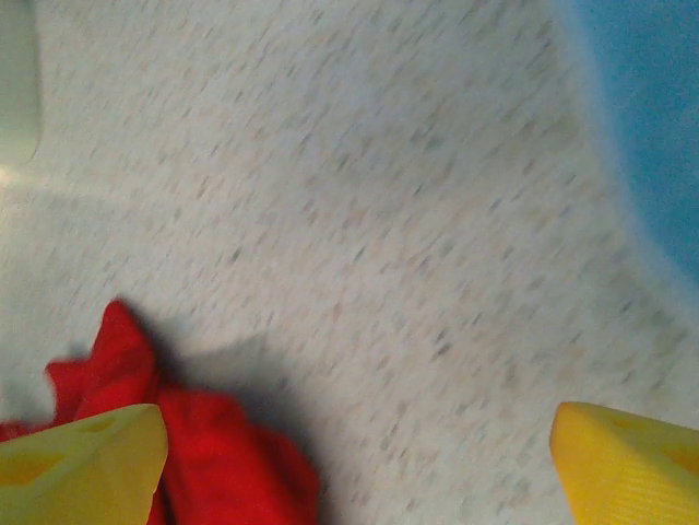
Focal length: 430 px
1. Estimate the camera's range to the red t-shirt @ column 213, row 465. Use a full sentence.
The z-distance from the camera to the red t-shirt @ column 213, row 465 is 15.8cm.
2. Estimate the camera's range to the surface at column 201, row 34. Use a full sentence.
The z-distance from the camera to the surface at column 201, row 34 is 20.4cm.
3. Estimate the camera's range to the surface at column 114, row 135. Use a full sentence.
The z-distance from the camera to the surface at column 114, row 135 is 24.5cm.
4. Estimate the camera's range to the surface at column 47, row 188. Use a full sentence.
The z-distance from the camera to the surface at column 47, row 188 is 29.0cm.
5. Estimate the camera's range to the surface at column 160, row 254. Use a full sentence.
The z-distance from the camera to the surface at column 160, row 254 is 22.4cm.
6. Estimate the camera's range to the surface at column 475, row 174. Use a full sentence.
The z-distance from the camera to the surface at column 475, row 174 is 13.6cm.
